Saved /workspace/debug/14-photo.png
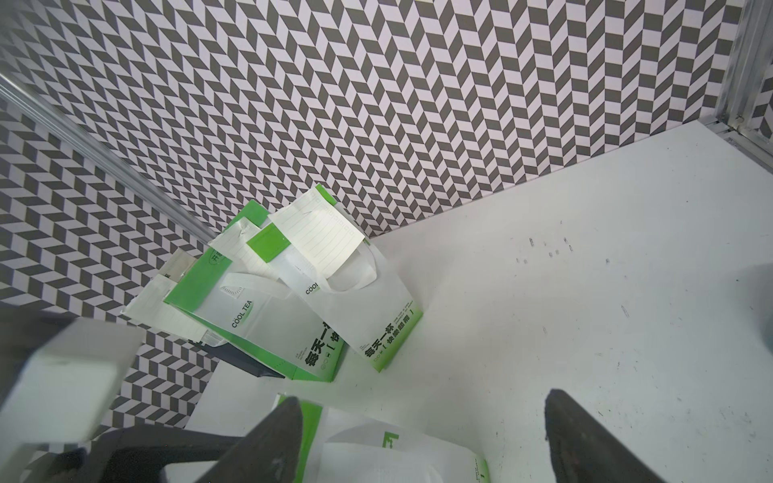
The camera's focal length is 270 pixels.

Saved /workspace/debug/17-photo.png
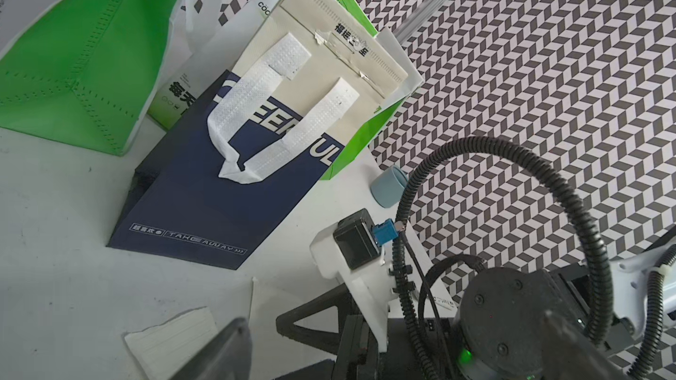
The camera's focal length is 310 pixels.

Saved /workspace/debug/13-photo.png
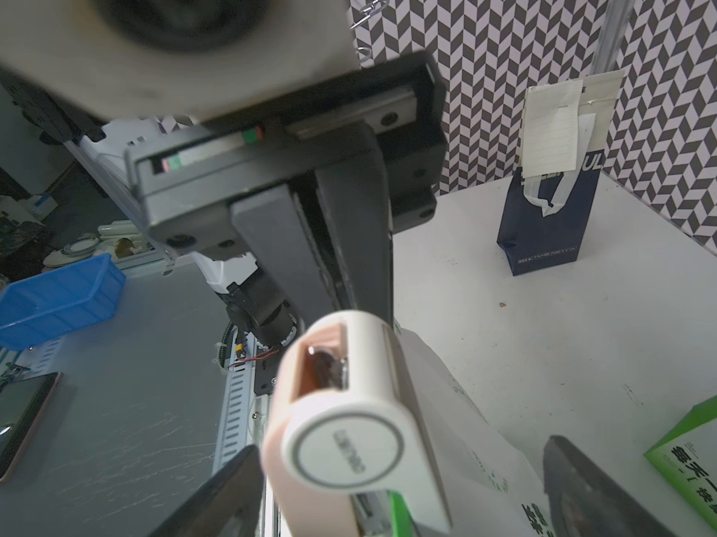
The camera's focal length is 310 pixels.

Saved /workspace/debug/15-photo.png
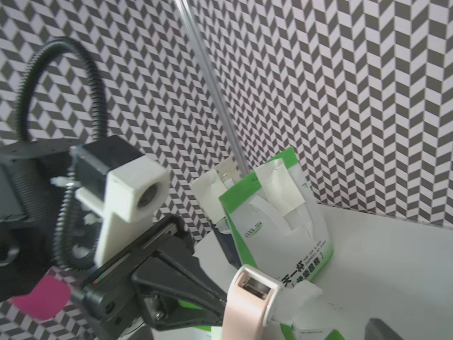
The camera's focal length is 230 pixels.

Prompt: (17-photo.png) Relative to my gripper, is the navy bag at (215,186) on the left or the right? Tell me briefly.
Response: Going by the photo, left.

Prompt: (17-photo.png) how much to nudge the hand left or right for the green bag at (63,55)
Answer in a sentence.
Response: I'd say 25.8 cm to the left.

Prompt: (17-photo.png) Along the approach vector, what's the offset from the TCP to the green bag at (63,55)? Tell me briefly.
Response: Around 19.8 cm forward.

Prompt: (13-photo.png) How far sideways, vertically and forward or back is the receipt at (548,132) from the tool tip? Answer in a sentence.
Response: Travel 20.8 cm to the right, 7.1 cm up and 37.4 cm forward.

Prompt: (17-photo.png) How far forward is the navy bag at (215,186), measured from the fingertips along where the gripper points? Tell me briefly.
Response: The navy bag at (215,186): 17.3 cm.

